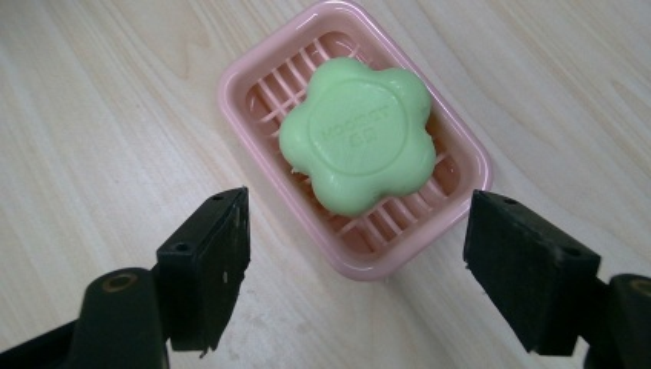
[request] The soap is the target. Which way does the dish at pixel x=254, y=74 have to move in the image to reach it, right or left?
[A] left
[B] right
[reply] B
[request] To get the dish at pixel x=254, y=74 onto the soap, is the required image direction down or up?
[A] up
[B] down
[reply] B
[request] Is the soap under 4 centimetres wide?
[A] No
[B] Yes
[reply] A
